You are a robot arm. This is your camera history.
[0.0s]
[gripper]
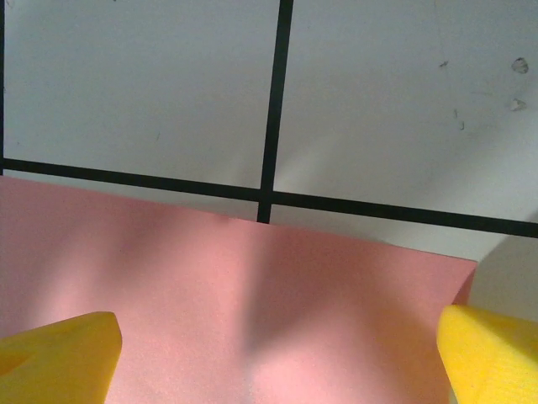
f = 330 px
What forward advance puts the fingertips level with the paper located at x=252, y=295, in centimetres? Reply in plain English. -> Something like 1.2 cm.
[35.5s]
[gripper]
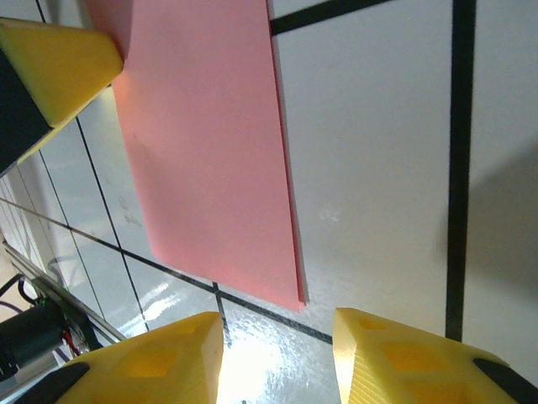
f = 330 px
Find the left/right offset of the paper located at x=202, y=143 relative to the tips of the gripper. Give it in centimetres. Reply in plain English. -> About 2.7 cm left, I think.
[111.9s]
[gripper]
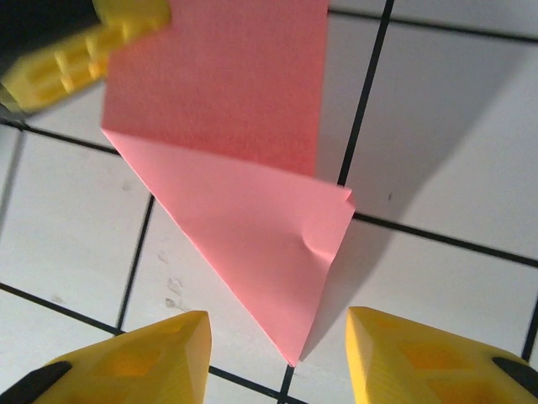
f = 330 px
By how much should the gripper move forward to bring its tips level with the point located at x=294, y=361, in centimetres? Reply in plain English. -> About 4.7 cm.
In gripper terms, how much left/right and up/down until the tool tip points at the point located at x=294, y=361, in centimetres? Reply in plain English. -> Jog 1.1 cm right and 7.3 cm down.
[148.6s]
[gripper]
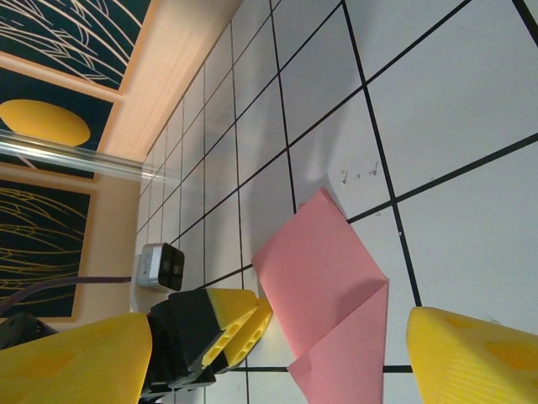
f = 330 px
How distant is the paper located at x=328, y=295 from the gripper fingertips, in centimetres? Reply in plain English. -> Looks like 16.8 cm.
